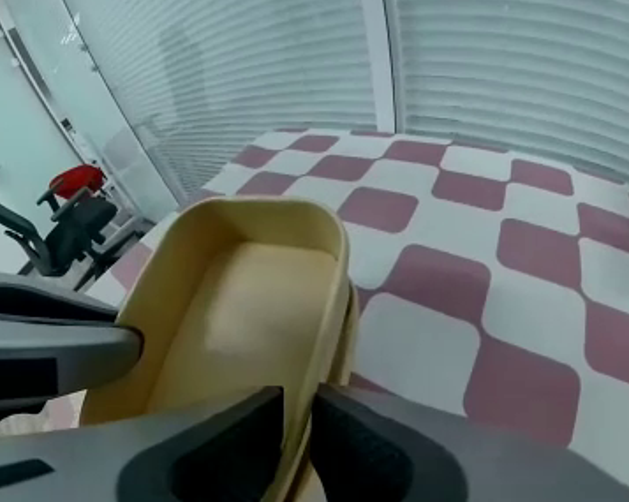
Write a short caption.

A robot gripper holds the rim of a yellow tray over a checked tabletop.

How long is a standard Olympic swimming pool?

50 metres

Pixel (339, 48) vs pixel (367, 189): how much deeper into the scene is the first? Tell me briefly.

by 2.2 inches

Tell me the distance between the camera and pixel (402, 43). Tell me briefly.

Somewhere near 12.9 inches.

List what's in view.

A yellow tray, gripper parts, a checked table covering, office chairs, window blinds and glass panels.

the depth at the pink-checked cloth @ (534, 272)? Tell me briefly.

The pink-checked cloth @ (534, 272) sits about 7.8 inches away.

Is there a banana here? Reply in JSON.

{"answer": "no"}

